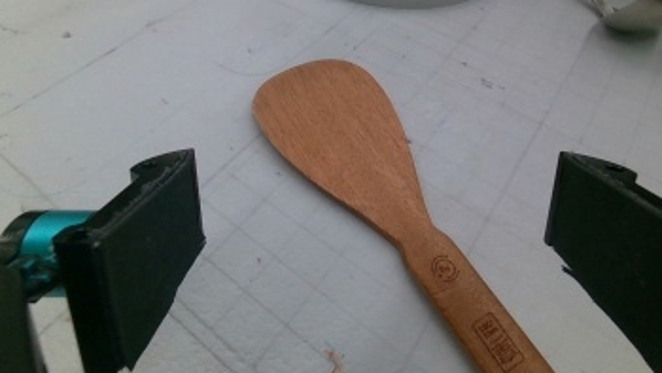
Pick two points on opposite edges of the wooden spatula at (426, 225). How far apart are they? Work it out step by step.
Real size ≈ 18.0 cm
Endpoints: (285, 71), (519, 326)
Size in pixels = √((519 - 285)² + (326 - 71)²) = 346 px
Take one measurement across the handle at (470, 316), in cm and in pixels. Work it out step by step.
Real size ≈ 2.4 cm
Endpoints: (452, 330), (496, 297)
Size in pixels = √((496 - 452)² + (330 - 297)²) = 55 px
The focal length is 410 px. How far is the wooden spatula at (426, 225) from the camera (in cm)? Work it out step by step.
Depth = focal length × real size / size in pixels = 410 × 18.0 / 346 = 21.3 cm
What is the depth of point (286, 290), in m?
0.180
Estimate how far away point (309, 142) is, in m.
0.221
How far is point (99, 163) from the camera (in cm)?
21.7
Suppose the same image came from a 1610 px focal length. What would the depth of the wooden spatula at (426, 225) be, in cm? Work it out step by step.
Depth = focal length × real size / size in pixels = 1610 × 18.0 / 346 = 83.8 cm
